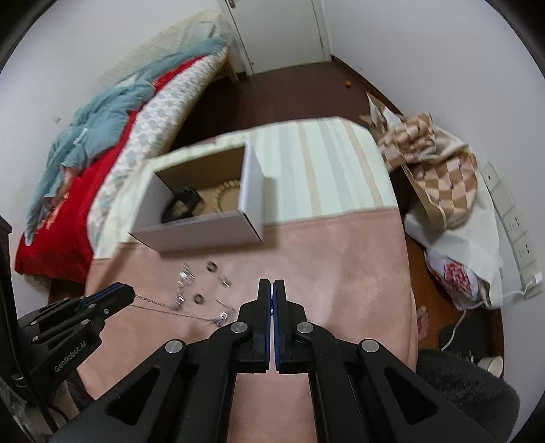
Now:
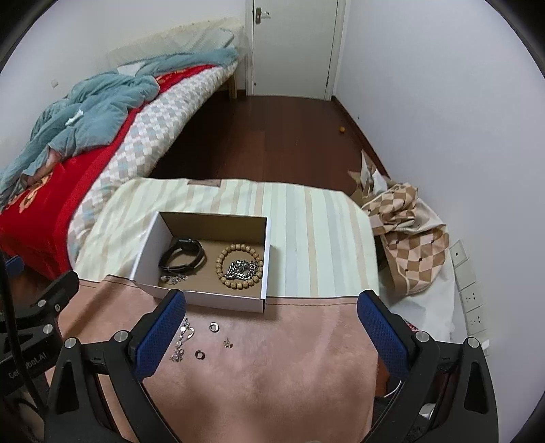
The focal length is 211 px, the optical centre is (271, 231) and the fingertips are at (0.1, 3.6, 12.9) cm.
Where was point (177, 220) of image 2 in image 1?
[171, 175]
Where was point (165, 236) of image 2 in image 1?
[165, 194]
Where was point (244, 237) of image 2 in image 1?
[234, 173]
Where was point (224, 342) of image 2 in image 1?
[222, 281]
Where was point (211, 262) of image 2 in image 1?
[209, 205]
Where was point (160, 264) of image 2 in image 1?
[163, 219]
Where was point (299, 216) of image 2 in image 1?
[294, 145]
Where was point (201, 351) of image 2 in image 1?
[199, 295]
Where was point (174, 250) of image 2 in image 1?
[174, 204]
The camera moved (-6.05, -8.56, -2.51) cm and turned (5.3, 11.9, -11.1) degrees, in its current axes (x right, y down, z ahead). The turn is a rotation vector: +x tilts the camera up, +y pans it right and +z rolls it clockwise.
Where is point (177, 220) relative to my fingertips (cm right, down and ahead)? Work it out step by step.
In image 1: (171, 175)
Lens distortion: too large to triangulate
Depth by eye ≈ 30.8 cm
Right of the camera ≈ -14.7 cm
Down from the camera ≈ -1.7 cm
From the fingertips = (right, down, depth) − fingertips = (-14.7, -1.7, 30.8) − (0.1, 3.6, 12.9) = (-14.8, -5.3, 17.9) cm
Is that point where the fingertips would close? no
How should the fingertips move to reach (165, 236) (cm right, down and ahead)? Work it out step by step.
In image 1: (165, 194)
Lens distortion: too large to triangulate
Depth by eye ≈ 31.7 cm
Right of the camera ≈ -17.4 cm
Down from the camera ≈ 0.8 cm
From the fingertips = (right, down, depth) − fingertips = (-17.4, 0.8, 31.7) − (0.1, 3.6, 12.9) = (-17.5, -2.8, 18.8) cm
Is that point where the fingertips would close? no
